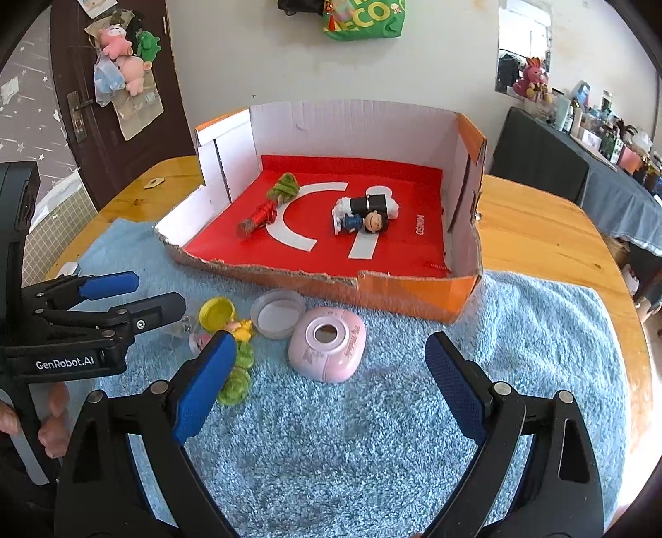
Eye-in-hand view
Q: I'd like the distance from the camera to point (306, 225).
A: Close to 26.5 cm.
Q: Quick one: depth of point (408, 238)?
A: Depth: 23.6 cm.
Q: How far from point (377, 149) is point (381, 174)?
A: ~3.5 cm
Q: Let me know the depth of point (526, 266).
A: Its depth is about 21.4 cm.
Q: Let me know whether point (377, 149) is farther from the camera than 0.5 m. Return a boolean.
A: False
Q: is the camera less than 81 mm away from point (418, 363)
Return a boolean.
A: False
